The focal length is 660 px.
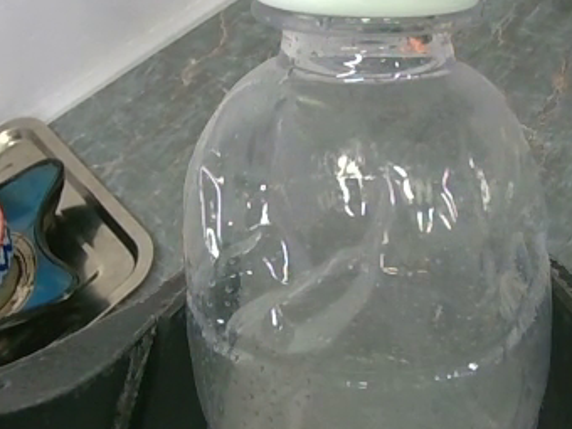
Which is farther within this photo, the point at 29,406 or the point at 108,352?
the point at 108,352

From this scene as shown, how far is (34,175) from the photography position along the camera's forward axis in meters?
0.59

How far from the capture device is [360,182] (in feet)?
0.28

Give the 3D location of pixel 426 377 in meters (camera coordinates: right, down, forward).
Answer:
(0.018, 0.021, 0.085)

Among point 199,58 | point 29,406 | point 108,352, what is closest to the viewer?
point 29,406

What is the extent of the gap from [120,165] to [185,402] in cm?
53.9

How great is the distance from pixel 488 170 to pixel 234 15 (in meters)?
0.65

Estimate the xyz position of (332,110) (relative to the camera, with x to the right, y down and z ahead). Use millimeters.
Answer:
(6, -14, 87)

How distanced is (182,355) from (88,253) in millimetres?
497

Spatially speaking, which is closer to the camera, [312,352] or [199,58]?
[312,352]

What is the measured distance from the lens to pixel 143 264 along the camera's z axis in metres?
0.55

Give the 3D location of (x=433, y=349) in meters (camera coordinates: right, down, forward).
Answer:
(0.019, 0.017, 0.085)

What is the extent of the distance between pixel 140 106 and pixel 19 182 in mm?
133

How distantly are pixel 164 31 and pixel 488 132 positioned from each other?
667mm

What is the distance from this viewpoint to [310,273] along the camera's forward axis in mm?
87

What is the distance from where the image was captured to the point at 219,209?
96 millimetres

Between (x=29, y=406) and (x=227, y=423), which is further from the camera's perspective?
(x=227, y=423)

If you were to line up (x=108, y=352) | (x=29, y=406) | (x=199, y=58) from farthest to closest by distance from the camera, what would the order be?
(x=199, y=58)
(x=108, y=352)
(x=29, y=406)

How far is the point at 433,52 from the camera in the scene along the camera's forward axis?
0.287ft

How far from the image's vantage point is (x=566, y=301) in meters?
0.11

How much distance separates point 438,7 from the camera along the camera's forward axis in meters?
0.08

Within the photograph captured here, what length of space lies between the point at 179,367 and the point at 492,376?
0.05 meters

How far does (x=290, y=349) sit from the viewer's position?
0.09 metres
